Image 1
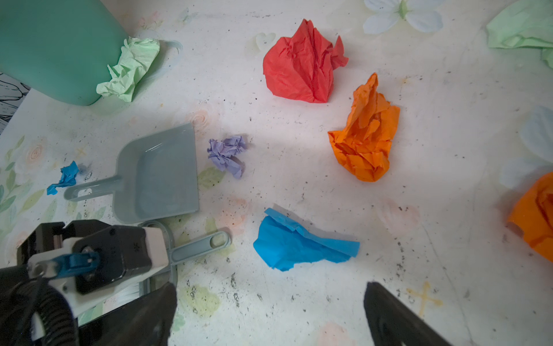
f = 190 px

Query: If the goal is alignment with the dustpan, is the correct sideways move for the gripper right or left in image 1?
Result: Left
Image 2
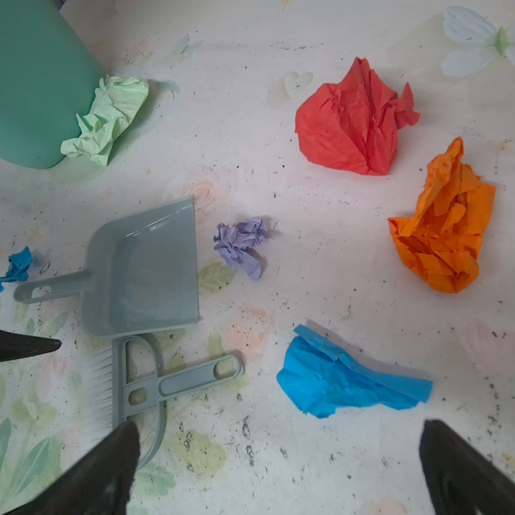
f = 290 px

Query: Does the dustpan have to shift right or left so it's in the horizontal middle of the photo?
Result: Right
